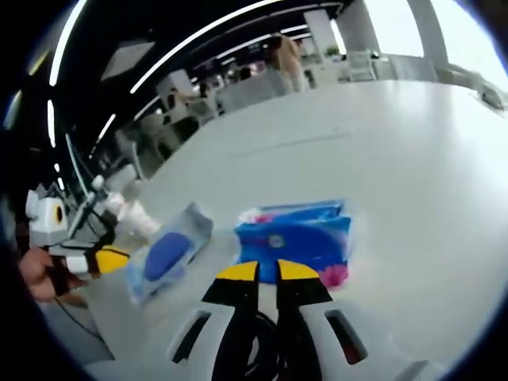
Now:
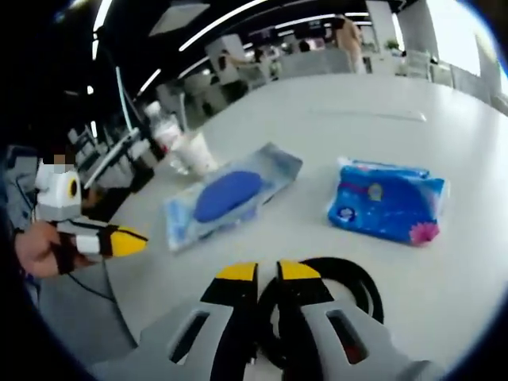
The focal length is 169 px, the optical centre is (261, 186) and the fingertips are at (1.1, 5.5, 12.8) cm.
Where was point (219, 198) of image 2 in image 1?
[159, 259]
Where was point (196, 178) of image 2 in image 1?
[143, 239]
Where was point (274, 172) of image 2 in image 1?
[194, 232]
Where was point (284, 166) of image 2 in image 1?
[201, 226]
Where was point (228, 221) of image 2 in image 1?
[167, 279]
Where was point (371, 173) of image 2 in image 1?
[267, 226]
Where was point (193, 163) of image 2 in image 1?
[137, 228]
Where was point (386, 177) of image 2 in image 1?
[283, 227]
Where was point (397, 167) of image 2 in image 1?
[306, 207]
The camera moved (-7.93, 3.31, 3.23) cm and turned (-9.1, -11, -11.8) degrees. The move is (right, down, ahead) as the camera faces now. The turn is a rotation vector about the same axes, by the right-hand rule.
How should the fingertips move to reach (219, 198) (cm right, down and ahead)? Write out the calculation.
Match in image 1: (159, 259)
Lens distortion: too large to triangulate
Depth: about 23.2 cm
Right of the camera: about -5.9 cm
Down from the camera: about 1.8 cm
From the fingertips = (right, down, depth) - fingertips = (-5.9, 1.8, 23.2) - (1.1, 5.5, 12.8) = (-7.0, -3.7, 10.4) cm
Would closing now pinch that exact spot? no
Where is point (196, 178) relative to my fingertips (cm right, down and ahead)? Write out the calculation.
Match in image 1: (143, 239)
Lens distortion: too large to triangulate
Depth: about 30.9 cm
Right of the camera: about -12.5 cm
Down from the camera: about -1.6 cm
From the fingertips = (right, down, depth) - fingertips = (-12.5, -1.6, 30.9) - (1.1, 5.5, 12.8) = (-13.6, -7.1, 18.1) cm
Would closing now pinch that exact spot? no
